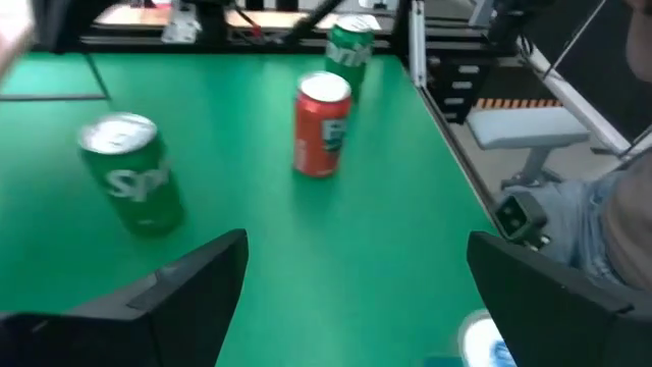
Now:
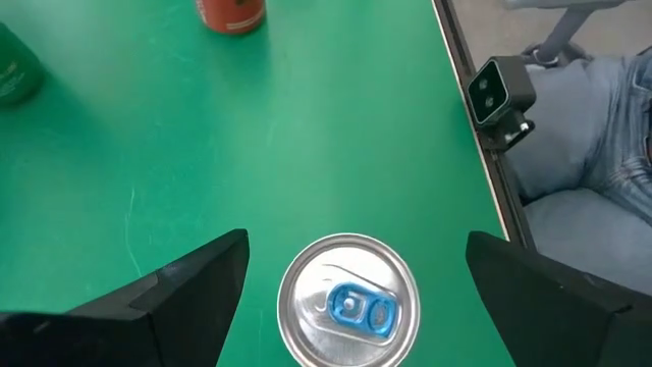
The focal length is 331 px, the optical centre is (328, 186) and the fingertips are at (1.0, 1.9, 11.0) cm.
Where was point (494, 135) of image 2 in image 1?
[521, 246]
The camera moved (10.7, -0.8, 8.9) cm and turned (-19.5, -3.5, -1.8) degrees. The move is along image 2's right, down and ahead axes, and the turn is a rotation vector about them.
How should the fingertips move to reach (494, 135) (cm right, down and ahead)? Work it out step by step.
Match in image 1: (521, 246)
Lens distortion: small
Corrected for the turn = (521, 246) rotated by (19.5, 3.5, 1.8) degrees = (548, 139)
Parallax in x = 548 - 494 = 54 px
Pixels from centre = 548 - 328 = 220 px
Depth = (focal length * move right - pixels from centre * move ahead) / parallax = (331 * 10.7 - 220 * 8.9) / 54 = (3541.7 - 1958) / 54 = 1583.7 / 54 = 29.3 cm
Right of the camera = (x - centre x) * depth / focal length = (494 - 328) * 29.3 / 331 = 14.7 cm
Down from the camera = (y - centre y) * depth / focal length = (135 - 186) * 29.3 / 331 = -4.5 cm
From the fingertips = (right, down, depth) - fingertips = (14.7, -4.5, 29.3) - (1.0, 1.9, 11.0) = (13.7, -6.4, 18.3) cm
Between the fingers? no
